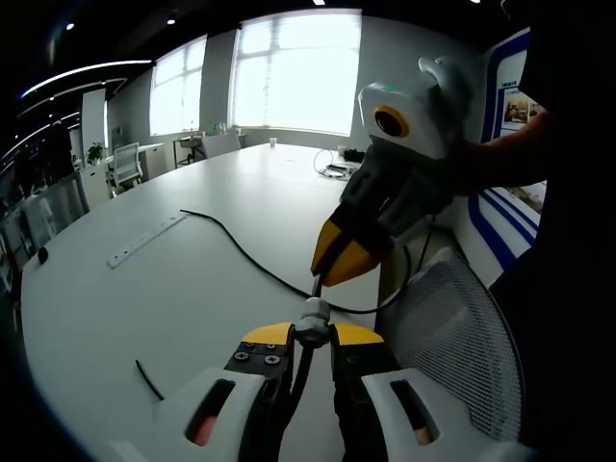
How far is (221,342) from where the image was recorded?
251mm

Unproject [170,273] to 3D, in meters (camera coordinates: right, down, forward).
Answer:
(-0.292, 0.085, 0.346)

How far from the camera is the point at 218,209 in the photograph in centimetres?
60.5

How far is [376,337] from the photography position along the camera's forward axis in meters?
0.087

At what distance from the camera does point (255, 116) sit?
250.4 cm

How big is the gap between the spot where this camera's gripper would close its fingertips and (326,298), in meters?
0.242

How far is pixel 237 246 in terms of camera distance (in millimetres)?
454

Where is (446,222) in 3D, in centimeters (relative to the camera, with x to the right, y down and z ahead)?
(177.5, -13.6, 225.8)

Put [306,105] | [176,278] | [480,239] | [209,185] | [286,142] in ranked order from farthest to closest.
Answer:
[286,142], [306,105], [480,239], [209,185], [176,278]

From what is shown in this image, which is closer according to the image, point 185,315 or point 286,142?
point 185,315

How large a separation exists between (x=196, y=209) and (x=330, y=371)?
0.607m

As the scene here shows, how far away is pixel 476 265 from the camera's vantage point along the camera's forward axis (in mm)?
1521

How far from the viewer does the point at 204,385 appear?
4.8 centimetres

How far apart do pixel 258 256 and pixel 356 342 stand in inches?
14.70

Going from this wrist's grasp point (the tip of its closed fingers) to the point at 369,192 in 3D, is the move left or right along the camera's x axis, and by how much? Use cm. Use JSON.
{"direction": "right", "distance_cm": 4.7}

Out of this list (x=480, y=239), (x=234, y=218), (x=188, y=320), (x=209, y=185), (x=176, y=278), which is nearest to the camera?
(x=188, y=320)

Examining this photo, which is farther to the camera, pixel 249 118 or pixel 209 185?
pixel 249 118

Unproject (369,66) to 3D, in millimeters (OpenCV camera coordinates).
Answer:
(666, -1907, 1690)

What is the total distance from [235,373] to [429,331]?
262 millimetres

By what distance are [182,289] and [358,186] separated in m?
0.354

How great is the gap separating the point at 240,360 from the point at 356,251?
0.116m

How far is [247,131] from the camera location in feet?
8.476

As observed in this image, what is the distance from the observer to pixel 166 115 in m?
2.879

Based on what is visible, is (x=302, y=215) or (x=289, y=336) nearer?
(x=289, y=336)

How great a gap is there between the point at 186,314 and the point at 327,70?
271.9 cm

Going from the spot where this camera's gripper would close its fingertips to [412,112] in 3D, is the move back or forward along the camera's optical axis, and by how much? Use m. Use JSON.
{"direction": "back", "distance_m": 0.020}

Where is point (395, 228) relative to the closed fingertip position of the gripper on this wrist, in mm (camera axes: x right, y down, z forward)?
(60, -62, 29)
